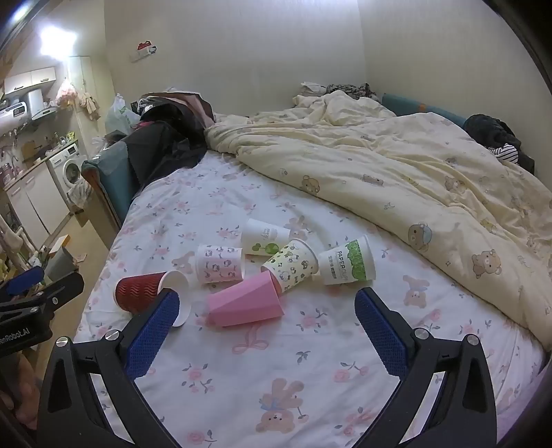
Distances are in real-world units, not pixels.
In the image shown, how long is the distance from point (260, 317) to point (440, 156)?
656 mm

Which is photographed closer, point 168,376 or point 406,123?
point 168,376

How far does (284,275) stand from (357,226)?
0.207 meters

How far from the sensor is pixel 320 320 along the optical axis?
283mm

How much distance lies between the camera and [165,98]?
3.318 ft

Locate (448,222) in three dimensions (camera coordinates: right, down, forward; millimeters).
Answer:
(345, -12, 295)

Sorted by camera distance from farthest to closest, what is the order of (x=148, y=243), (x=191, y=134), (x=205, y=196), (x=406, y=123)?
(x=191, y=134) > (x=406, y=123) > (x=205, y=196) > (x=148, y=243)

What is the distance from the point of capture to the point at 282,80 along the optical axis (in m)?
1.300

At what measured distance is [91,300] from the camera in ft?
0.982

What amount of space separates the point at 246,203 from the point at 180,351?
0.388 meters

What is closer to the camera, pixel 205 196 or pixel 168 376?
pixel 168 376

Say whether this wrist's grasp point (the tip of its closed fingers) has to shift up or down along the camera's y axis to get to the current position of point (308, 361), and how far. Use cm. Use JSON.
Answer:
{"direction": "down", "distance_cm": 13.6}

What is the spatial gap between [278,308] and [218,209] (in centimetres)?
34.6

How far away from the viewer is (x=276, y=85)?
4.347 feet

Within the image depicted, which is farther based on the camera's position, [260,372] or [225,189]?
[225,189]

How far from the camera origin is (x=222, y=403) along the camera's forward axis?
0.639 feet

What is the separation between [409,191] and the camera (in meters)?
0.409

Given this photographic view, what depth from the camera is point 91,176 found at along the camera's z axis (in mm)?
435

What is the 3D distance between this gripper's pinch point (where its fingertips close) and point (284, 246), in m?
0.238

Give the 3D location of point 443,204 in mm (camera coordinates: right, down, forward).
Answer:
(418, -58, 375)

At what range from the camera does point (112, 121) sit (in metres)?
0.849

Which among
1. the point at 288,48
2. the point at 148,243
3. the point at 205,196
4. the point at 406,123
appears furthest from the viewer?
the point at 288,48

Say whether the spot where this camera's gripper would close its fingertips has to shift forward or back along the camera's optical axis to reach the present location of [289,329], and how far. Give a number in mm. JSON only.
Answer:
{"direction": "forward", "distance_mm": 149}

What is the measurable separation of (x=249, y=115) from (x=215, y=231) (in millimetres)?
1289

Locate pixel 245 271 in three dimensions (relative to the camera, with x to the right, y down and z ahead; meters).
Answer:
(-0.038, 0.075, 0.373)

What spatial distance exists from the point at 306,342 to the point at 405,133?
801 millimetres

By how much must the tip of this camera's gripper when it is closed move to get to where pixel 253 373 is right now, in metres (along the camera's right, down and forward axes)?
(-0.019, 0.150, 0.100)
